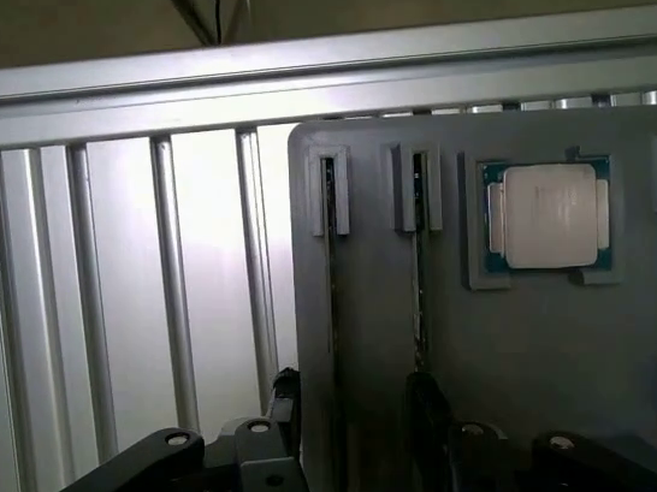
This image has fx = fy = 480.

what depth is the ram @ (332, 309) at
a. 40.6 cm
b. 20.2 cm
b

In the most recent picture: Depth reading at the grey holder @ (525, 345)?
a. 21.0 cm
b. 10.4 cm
a

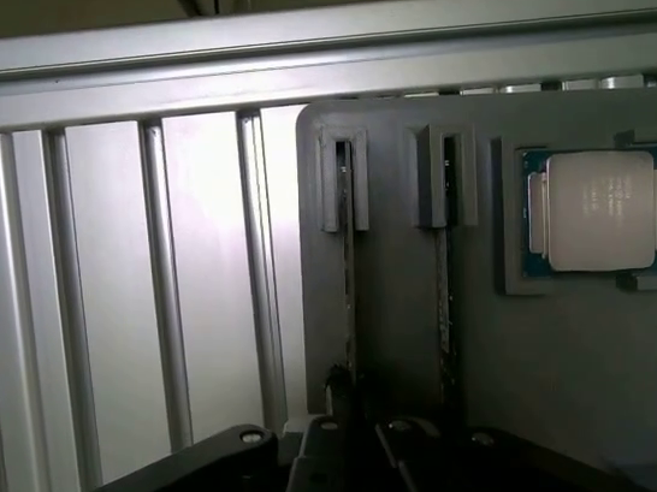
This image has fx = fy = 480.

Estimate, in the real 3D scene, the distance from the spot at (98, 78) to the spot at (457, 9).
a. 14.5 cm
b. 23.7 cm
a

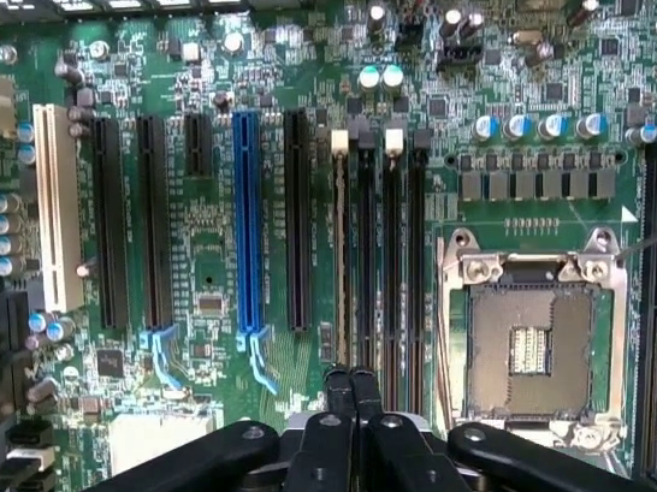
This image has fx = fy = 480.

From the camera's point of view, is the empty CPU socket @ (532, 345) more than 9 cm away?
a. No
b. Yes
b

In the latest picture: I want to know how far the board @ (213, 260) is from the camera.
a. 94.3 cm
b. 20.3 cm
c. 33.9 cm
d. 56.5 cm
b

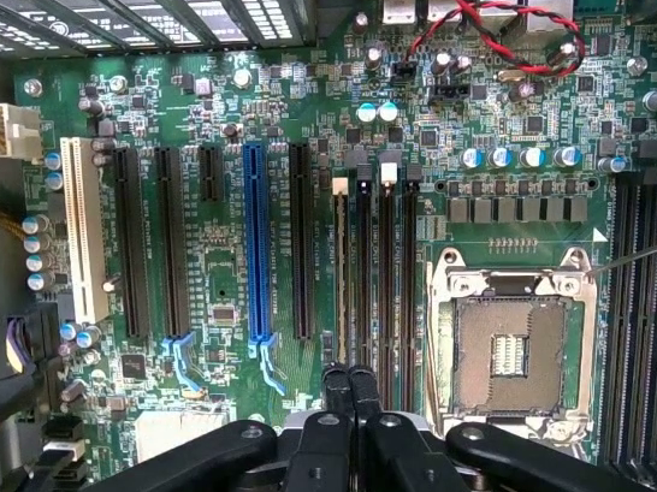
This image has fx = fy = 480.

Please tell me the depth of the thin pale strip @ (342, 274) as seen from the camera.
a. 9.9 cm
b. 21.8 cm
b

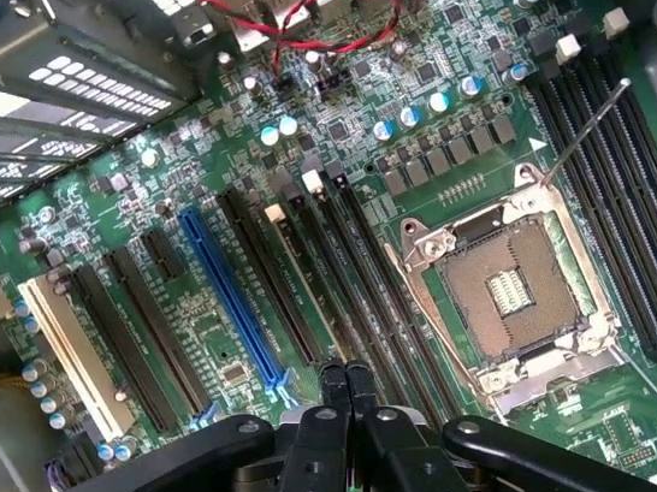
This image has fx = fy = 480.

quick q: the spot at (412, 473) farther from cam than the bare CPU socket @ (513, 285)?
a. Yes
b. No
b

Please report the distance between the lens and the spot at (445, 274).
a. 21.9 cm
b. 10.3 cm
a

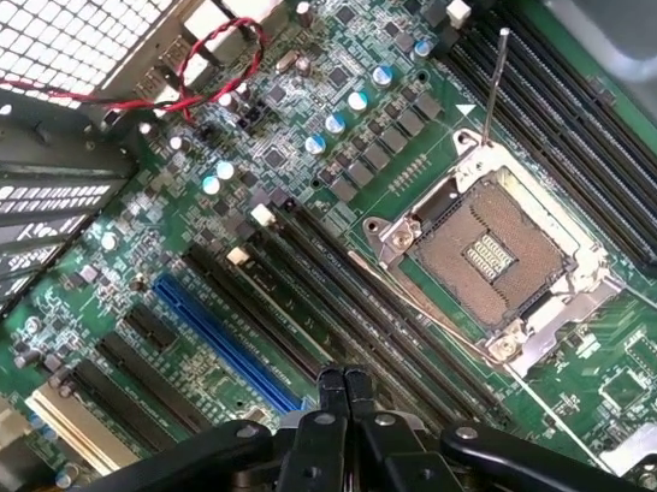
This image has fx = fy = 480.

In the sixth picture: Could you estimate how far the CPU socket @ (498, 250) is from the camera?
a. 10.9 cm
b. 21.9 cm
b

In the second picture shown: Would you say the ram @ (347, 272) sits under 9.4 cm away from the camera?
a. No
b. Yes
a

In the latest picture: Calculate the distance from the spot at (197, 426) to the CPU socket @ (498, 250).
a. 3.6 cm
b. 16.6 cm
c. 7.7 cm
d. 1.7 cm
b

